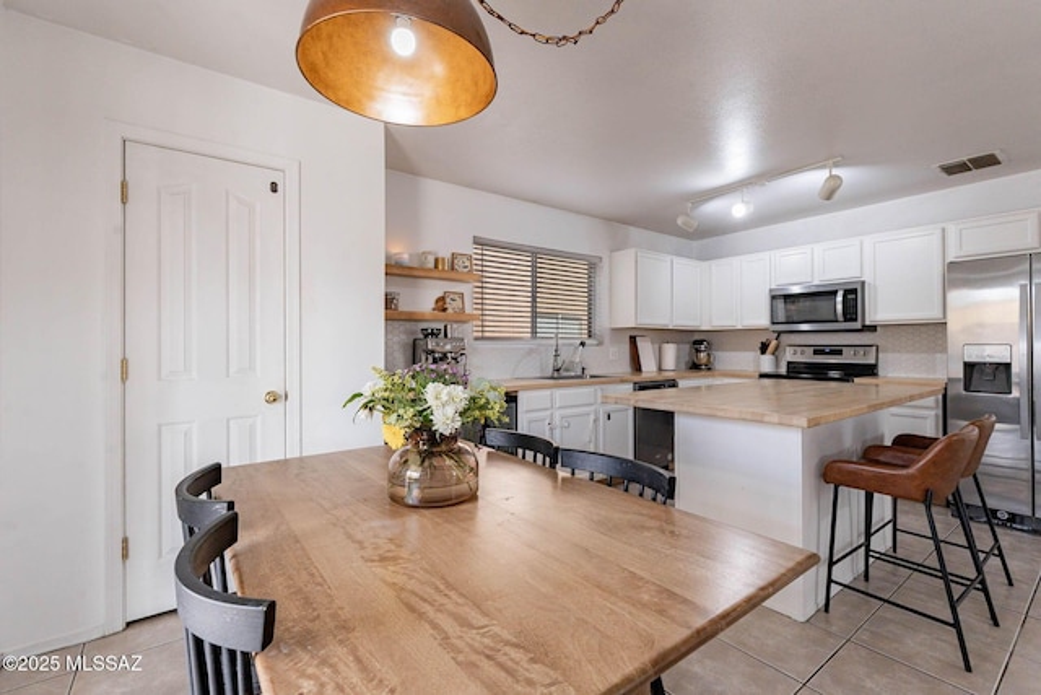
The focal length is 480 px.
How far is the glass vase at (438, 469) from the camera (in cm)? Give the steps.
Edge pixels: (387, 470), (479, 470)
Actual size ≈ 24.6 cm
Apparent size = 479 − 387 = 92 px
Distance from the camera = focal length × actual size ÷ apparent size = 480 × 24.6 ÷ 92 = 128.3 cm
